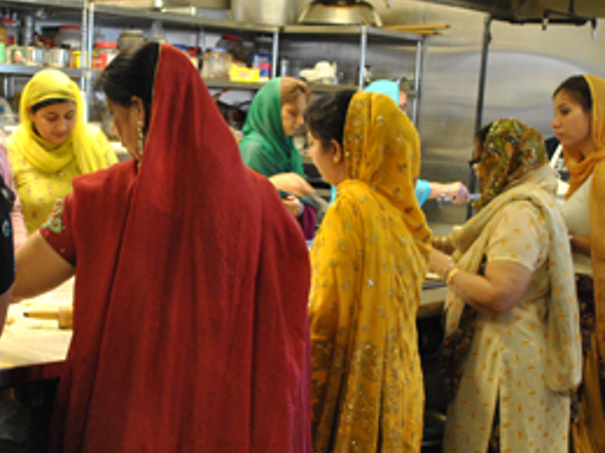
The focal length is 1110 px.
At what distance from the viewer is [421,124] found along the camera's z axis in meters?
7.97

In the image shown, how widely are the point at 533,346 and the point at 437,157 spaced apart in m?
4.59

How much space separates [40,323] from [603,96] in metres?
2.19

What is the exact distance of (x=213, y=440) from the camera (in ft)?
7.39

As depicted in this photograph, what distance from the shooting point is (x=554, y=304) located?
343 centimetres

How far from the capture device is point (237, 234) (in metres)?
2.26

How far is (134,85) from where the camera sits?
2.24m

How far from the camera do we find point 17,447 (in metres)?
2.46

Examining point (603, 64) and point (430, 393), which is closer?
point (430, 393)

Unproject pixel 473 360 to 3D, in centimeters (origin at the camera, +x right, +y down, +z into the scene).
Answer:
(51, 41, 344)

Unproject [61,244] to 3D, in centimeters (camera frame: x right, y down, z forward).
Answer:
(-51, 4, 232)

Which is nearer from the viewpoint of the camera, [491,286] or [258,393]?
[258,393]

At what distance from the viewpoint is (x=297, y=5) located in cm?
743

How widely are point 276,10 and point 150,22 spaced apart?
82 cm

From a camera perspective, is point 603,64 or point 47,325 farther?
point 603,64

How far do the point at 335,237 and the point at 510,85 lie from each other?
4.92 meters

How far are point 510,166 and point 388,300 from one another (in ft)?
2.83

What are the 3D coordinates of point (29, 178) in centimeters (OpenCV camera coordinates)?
(-98, -18, 393)

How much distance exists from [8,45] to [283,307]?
13.0 ft

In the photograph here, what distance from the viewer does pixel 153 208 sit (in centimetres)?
219

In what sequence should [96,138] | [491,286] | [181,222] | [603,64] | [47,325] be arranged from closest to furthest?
[181,222]
[47,325]
[491,286]
[96,138]
[603,64]

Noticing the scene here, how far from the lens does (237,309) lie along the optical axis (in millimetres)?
2279

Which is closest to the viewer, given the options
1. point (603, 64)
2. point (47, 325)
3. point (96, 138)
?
point (47, 325)
